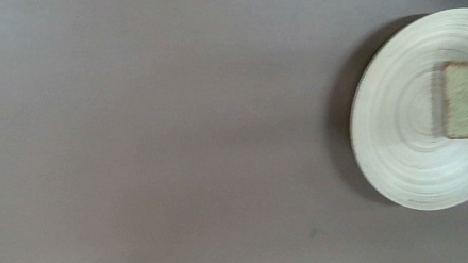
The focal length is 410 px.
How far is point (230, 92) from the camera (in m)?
0.58
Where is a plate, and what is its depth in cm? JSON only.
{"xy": [422, 169], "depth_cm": 64.4}
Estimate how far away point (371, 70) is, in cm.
57.3
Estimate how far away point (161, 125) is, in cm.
58.1
